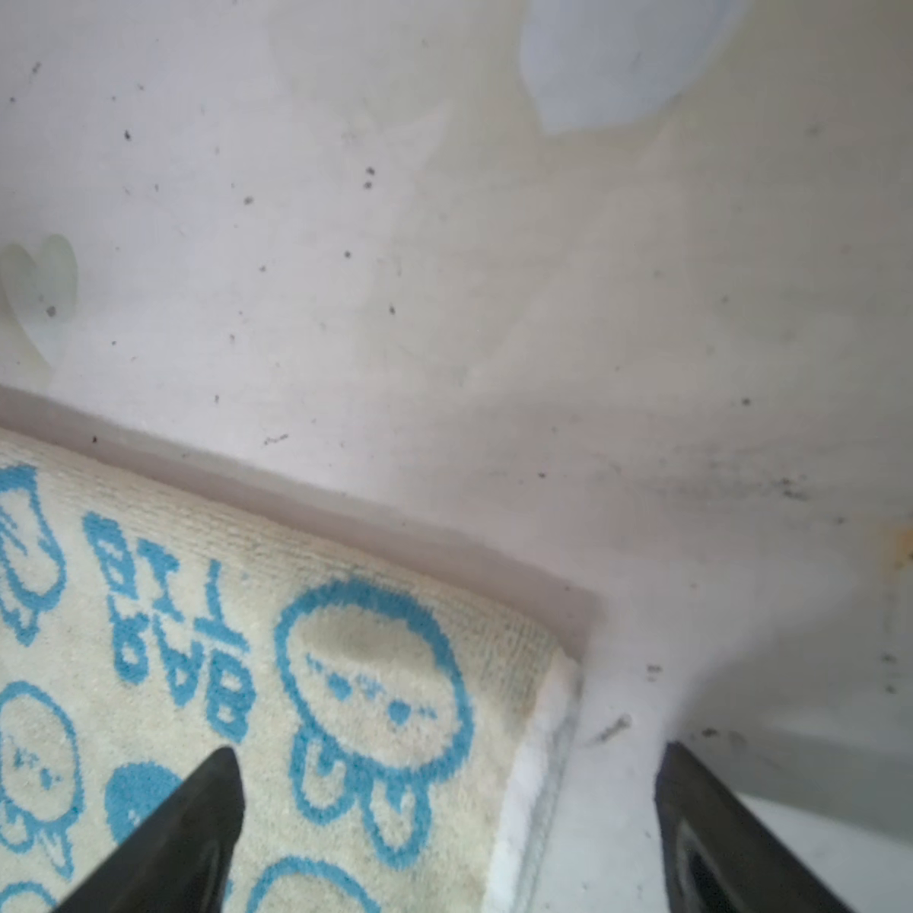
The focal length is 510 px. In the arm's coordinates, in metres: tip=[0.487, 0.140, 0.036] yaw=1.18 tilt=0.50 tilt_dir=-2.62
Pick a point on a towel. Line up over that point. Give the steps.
Towel: pixel (104, 625)
Spot straight below the gripper: (468, 732)
Offset right in the image ≈ -0.113 m
Offset up in the image ≈ 0.003 m
Image right, in the arm's axes = (cos(yaw), sin(yaw)) = (cos(1.18), sin(1.18)) = (0.381, 0.925)
Image up, in the arm's axes = (-sin(yaw), cos(yaw)) = (-0.925, 0.381)
Move = offset right * image right + offset up * image up = -0.113 * (0.381, 0.925) + 0.003 * (-0.925, 0.381) = (-0.046, -0.103) m
Target = tip + move = (0.487, 0.140) + (-0.046, -0.103) = (0.441, 0.037) m
Distance to move = sqrt((-0.046)^2 + (-0.103)^2) = 0.113 m
Lined up before moving (within 0.02 m)? 0.113 >= 0.02, so no
